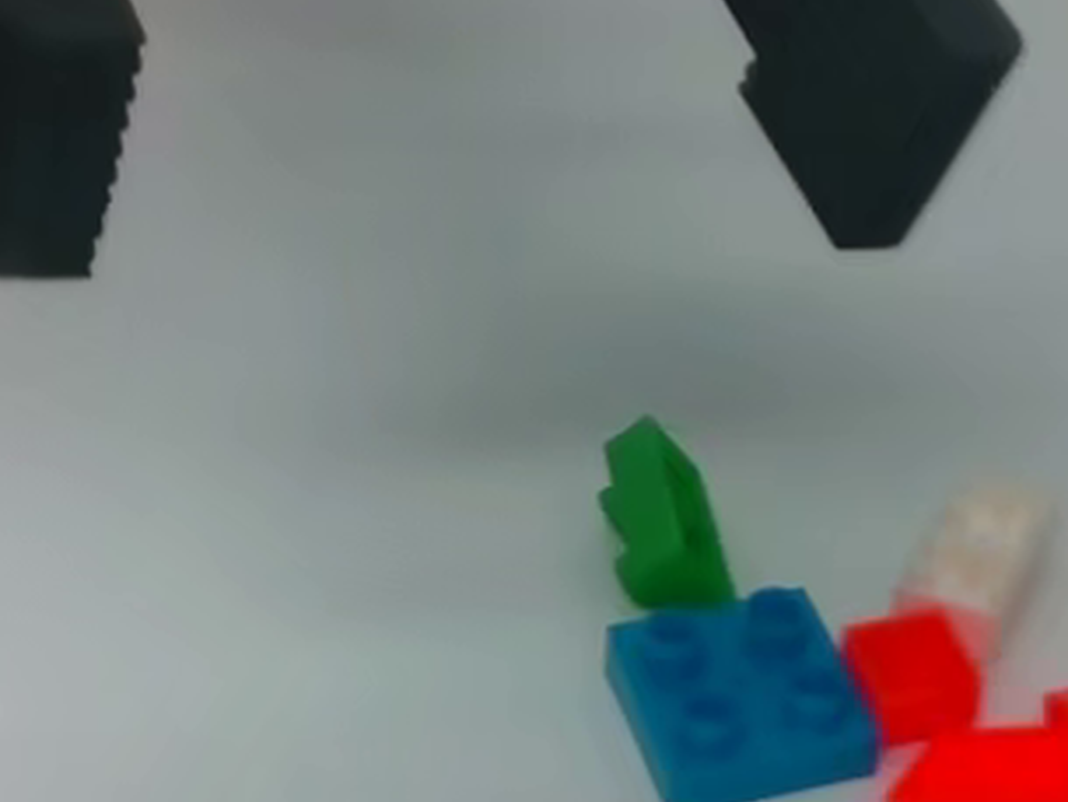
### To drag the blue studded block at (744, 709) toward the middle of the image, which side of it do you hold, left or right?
Left

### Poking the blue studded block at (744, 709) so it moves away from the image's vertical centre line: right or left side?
Left

